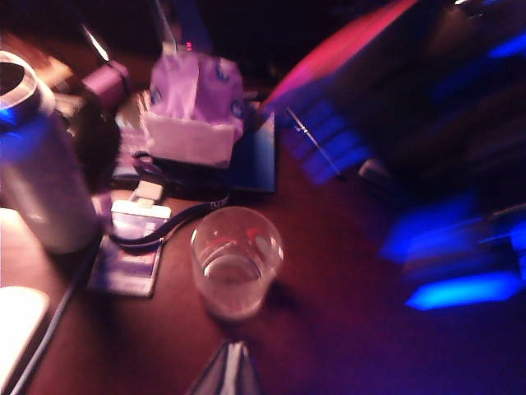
Does aligning the hand with the white bottle involve moving right? Reply YES or NO. -> NO
How far forward is the white bottle, measured from the fingertips along where the gripper points? Reply in plain English. -> The forward offset of the white bottle from the gripper's fingertips along the tool axis is 19.7 cm.
